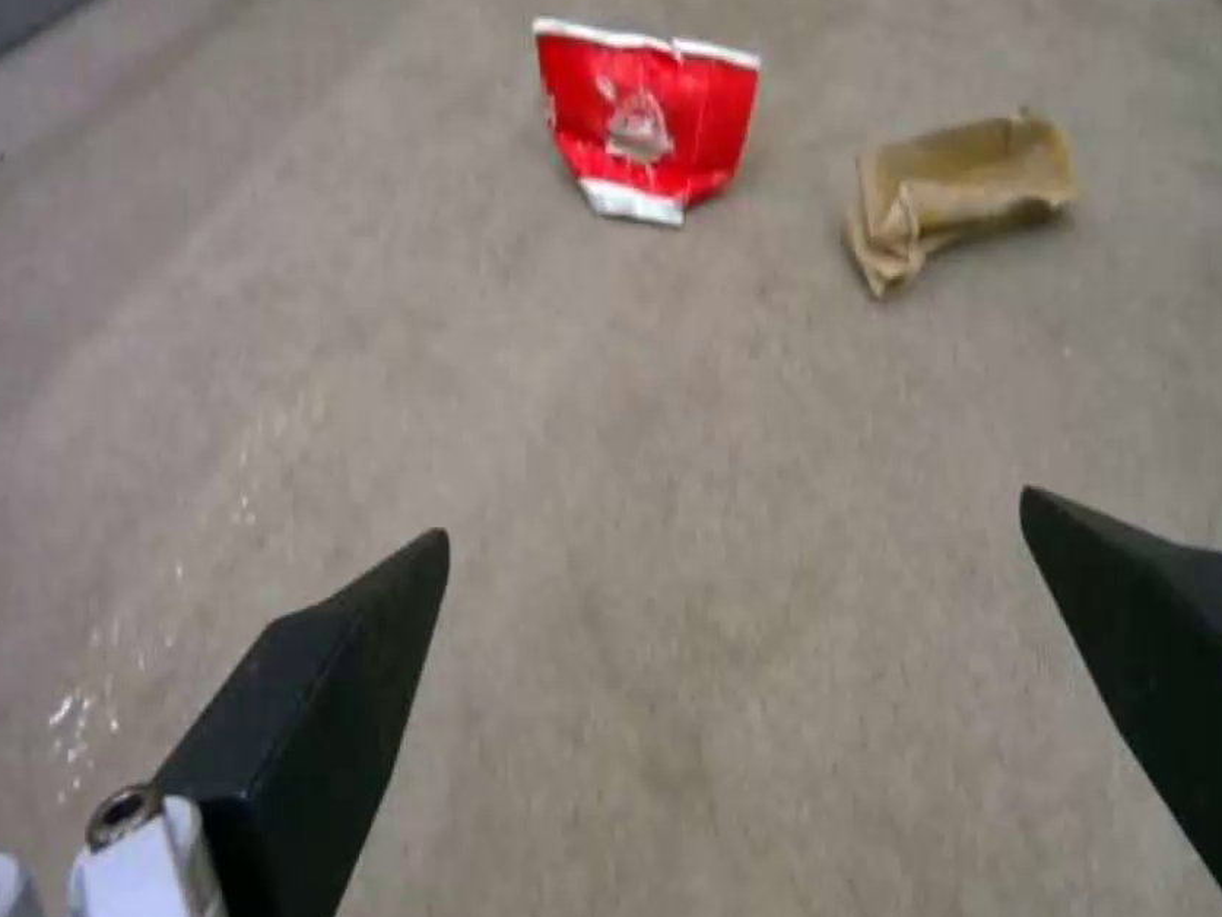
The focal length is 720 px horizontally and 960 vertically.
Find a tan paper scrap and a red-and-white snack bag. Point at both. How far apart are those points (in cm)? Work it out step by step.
Tan paper scrap: pixel (954, 190), depth ≈ 49.2 cm
Red-and-white snack bag: pixel (643, 120), depth ≈ 52.8 cm
Gap across the image ≈ 22.0 cm
Depth gap = 52.8 - 49.2 = 3.6 cm
Distance = √(gap across the image² + depth gap²) = √(22.0² + 3.6²) = 22.3 cm
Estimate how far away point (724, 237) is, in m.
0.53
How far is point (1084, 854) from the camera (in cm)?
30.8
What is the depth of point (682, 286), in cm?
50.1
